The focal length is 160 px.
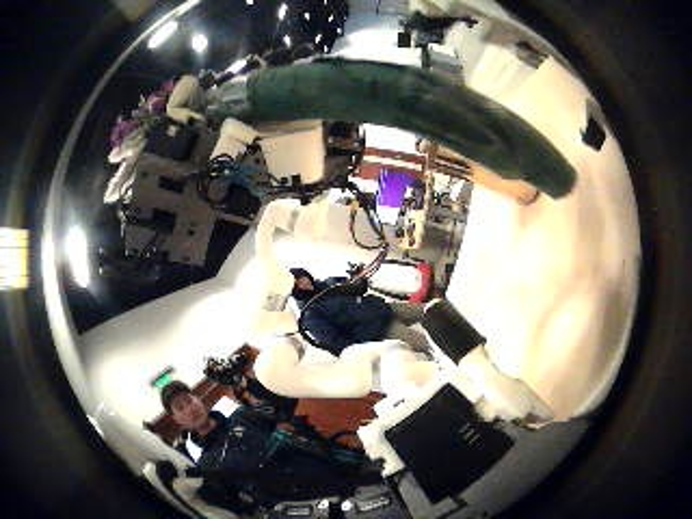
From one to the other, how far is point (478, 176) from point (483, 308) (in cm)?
36.5

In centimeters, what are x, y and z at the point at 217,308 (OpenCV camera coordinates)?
(-181.6, 77.2, 196.6)

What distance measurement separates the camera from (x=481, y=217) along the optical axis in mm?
468

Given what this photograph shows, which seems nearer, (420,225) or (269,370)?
(269,370)

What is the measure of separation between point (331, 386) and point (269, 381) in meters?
0.142

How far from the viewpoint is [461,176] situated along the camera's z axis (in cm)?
27.0

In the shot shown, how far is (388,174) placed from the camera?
1747 mm

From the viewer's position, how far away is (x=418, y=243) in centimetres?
127.0

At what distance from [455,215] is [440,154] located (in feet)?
4.296

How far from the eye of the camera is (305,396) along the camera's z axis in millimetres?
295

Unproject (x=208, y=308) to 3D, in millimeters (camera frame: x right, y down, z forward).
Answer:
(-1943, 773, 1909)

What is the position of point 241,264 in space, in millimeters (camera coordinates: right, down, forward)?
(-1824, 173, 2689)

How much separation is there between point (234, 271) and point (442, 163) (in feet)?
10.505

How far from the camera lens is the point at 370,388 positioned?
0.986ft

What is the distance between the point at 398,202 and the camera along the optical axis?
74.60 inches

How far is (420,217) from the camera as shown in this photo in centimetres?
130.8

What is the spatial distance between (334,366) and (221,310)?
2413mm

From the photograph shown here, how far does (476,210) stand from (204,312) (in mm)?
2962

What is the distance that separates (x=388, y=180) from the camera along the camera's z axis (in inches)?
70.36
